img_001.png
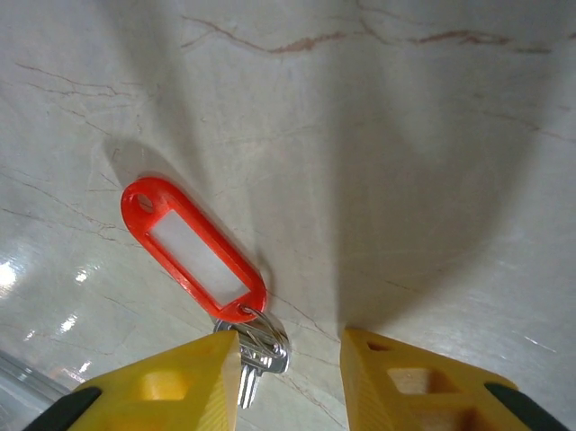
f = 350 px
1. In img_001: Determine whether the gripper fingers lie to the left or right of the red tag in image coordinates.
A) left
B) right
B)
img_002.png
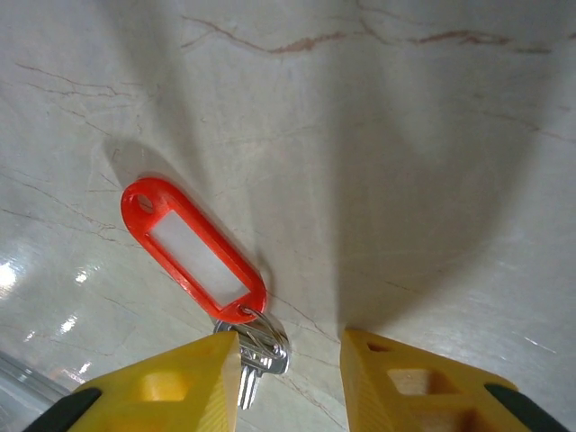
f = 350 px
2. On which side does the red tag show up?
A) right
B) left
B)
